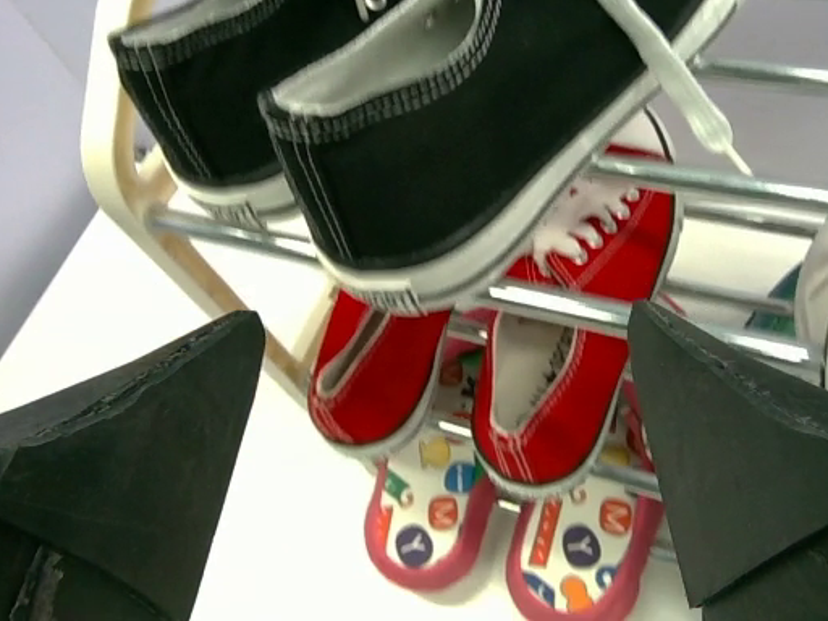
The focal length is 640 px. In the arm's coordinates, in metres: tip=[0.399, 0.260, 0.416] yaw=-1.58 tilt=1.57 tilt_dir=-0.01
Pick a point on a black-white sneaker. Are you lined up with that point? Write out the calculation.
Black-white sneaker: at (427, 143)
Spot straight below the gripper: (549, 594)
Offset right in the image: about -0.002 m
Offset up in the image: about 0.048 m
Image right, in the arm's axes = (cos(yaw), sin(yaw)) = (cos(-1.58), sin(-1.58)) = (-0.009, -1.000)
Image up, in the arm's axes = (-sin(yaw), cos(yaw)) = (1.000, -0.009)
Move = offset right * image right + offset up * image up = -0.002 * (-0.009, -1.000) + 0.048 * (1.000, -0.009) = (0.048, 0.002) m
Target = tip + move = (0.399, 0.260) + (0.048, 0.002) = (0.447, 0.262) m
Length of the move = sqrt(0.048^2 + 0.002^2) = 0.048 m
Lined up (within 0.02 m)? 0.048 >= 0.02, so no
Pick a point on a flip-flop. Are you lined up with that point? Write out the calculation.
Flip-flop: at (576, 565)
Spot straight below the gripper: (549, 594)
Offset right in the image: about 0.019 m
Offset up in the image: about 0.016 m
Image right, in the arm's axes = (cos(yaw), sin(yaw)) = (cos(-1.58), sin(-1.58)) = (-0.009, -1.000)
Image up, in the arm's axes = (-sin(yaw), cos(yaw)) = (1.000, -0.009)
Move = offset right * image right + offset up * image up = 0.019 * (-0.009, -1.000) + 0.016 * (1.000, -0.009) = (0.016, -0.019) m
Target = tip + move = (0.399, 0.260) + (0.016, -0.019) = (0.415, 0.241) m
Length of the move = sqrt(0.016^2 + (-0.019)^2) = 0.025 m
Lined up (within 0.02 m)? 0.025 >= 0.02, so no
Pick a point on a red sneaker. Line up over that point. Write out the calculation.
Red sneaker: at (604, 245)
Spot straight below the gripper: (549, 594)
Offset right in the image: about 0.053 m
Offset up in the image: about 0.126 m
Image right, in the arm's axes = (cos(yaw), sin(yaw)) = (cos(-1.58), sin(-1.58)) = (-0.009, -1.000)
Image up, in the arm's axes = (-sin(yaw), cos(yaw)) = (1.000, -0.009)
Move = offset right * image right + offset up * image up = 0.053 * (-0.009, -1.000) + 0.126 * (1.000, -0.009) = (0.126, -0.054) m
Target = tip + move = (0.399, 0.260) + (0.126, -0.054) = (0.525, 0.206) m
Length of the move = sqrt(0.126^2 + (-0.054)^2) = 0.137 m
Lined up already (within 0.02 m)? 0.137 >= 0.02, so no
